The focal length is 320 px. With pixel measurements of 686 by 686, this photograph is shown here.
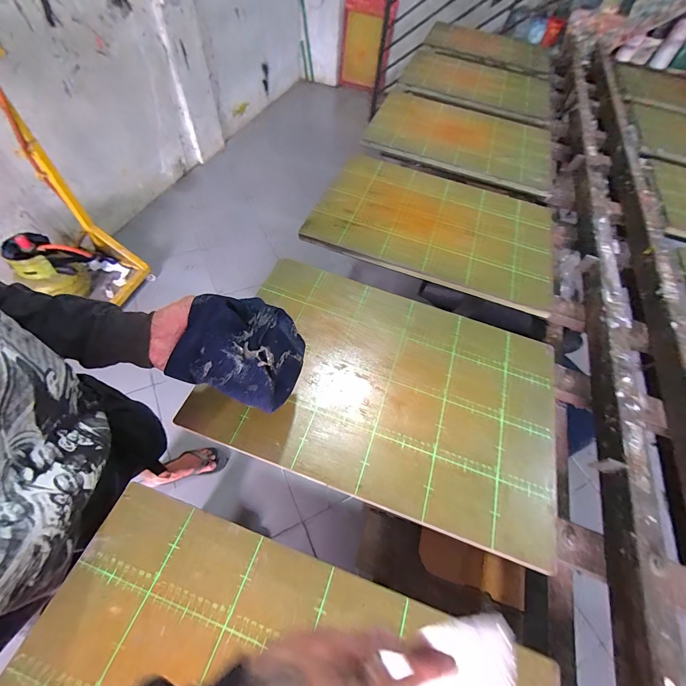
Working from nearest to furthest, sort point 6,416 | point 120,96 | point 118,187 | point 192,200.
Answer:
1. point 6,416
2. point 120,96
3. point 118,187
4. point 192,200

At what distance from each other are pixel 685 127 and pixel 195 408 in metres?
1.79

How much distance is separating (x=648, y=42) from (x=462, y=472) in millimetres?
2564

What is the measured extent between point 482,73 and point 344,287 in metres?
1.34

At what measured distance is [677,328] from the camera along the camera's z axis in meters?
0.63

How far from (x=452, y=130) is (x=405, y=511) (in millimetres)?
1119

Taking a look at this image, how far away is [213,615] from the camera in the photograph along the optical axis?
15.22 inches

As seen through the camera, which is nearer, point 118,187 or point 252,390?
point 252,390

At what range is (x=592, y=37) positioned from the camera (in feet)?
5.65

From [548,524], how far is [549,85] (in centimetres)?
165.0

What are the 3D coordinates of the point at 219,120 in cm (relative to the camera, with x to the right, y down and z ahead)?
(-81.6, -146.7, 213.7)

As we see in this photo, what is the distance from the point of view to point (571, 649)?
0.42 metres

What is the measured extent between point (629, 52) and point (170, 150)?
2628mm

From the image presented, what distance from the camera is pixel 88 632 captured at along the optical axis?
1.199 ft

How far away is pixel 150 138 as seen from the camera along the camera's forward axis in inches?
68.05

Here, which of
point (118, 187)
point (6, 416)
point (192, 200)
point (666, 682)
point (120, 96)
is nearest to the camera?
point (6, 416)

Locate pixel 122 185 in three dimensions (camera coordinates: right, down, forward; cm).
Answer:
(-115.1, -81.9, 168.8)

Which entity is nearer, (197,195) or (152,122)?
(152,122)

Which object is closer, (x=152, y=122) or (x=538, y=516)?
(x=538, y=516)

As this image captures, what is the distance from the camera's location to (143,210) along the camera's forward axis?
1821mm

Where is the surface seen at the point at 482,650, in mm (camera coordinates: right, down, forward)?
(114, 252, 265)

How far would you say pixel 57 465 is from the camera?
0.32 meters

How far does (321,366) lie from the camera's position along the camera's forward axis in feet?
1.90
